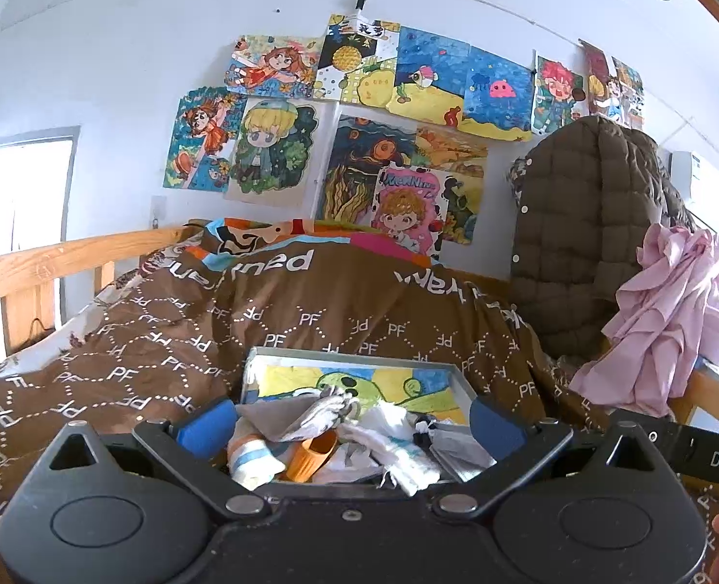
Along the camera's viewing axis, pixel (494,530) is 4.9 cm out.
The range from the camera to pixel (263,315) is 62.4 cm.
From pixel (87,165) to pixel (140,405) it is 127.9 cm.
